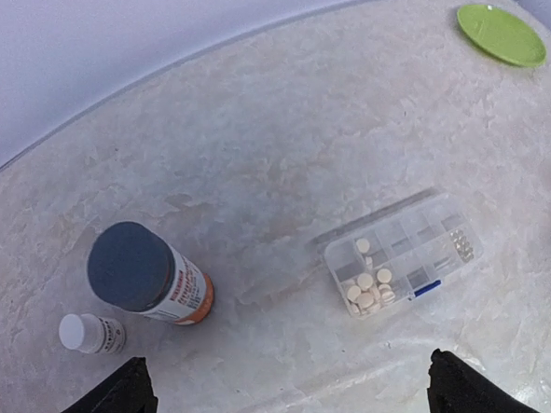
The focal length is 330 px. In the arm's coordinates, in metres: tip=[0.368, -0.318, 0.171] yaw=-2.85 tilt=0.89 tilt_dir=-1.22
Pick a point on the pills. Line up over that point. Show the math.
Pills: pixel (367, 282)
Going straight down, the gripper lands at: (304, 365)
Offset right in the picture ~ 0.054 m
Offset up in the picture ~ 0.065 m
Picture right, in the arm's axes = (cos(yaw), sin(yaw)) = (cos(-2.85), sin(-2.85)) = (-0.958, -0.287)
Picture up, in the arm's axes = (-sin(yaw), cos(yaw)) = (0.287, -0.958)
Move = offset right * picture right + offset up * picture up = 0.054 * (-0.958, -0.287) + 0.065 * (0.287, -0.958) = (-0.033, -0.078) m
New position = tip + move = (0.368, -0.318) + (-0.033, -0.078) = (0.335, -0.396) m
Length of the move = sqrt((-0.033)**2 + (-0.078)**2) = 0.085 m
Lined up before the move (within 0.02 m)? 0.085 >= 0.02, so no
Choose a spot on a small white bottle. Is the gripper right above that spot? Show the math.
Small white bottle: pixel (90, 335)
Going straight down, the gripper lands at: (304, 365)
Offset right in the picture ~ -0.162 m
Offset up in the picture ~ 0.013 m
Picture right, in the arm's axes = (cos(yaw), sin(yaw)) = (cos(-2.85), sin(-2.85)) = (-0.958, -0.287)
Picture up, in the arm's axes = (-sin(yaw), cos(yaw)) = (0.287, -0.958)
Move = offset right * picture right + offset up * picture up = -0.162 * (-0.958, -0.287) + 0.013 * (0.287, -0.958) = (0.159, 0.034) m
New position = tip + move = (0.368, -0.318) + (0.159, 0.034) = (0.527, -0.284) m
Length of the move = sqrt(0.159**2 + 0.034**2) = 0.163 m
Lined up (within 0.02 m)? 0.163 >= 0.02, so no
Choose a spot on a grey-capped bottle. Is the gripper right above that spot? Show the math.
Grey-capped bottle: pixel (145, 274)
Going straight down, the gripper lands at: (304, 365)
Offset right in the picture ~ -0.085 m
Offset up in the picture ~ 0.050 m
Picture right, in the arm's axes = (cos(yaw), sin(yaw)) = (cos(-2.85), sin(-2.85)) = (-0.958, -0.287)
Picture up, in the arm's axes = (-sin(yaw), cos(yaw)) = (0.287, -0.958)
Move = offset right * picture right + offset up * picture up = -0.085 * (-0.958, -0.287) + 0.050 * (0.287, -0.958) = (0.096, -0.024) m
New position = tip + move = (0.368, -0.318) + (0.096, -0.024) = (0.464, -0.342) m
Length of the move = sqrt(0.096**2 + (-0.024)**2) = 0.099 m
Lined up (within 0.02 m)? 0.099 >= 0.02, so no
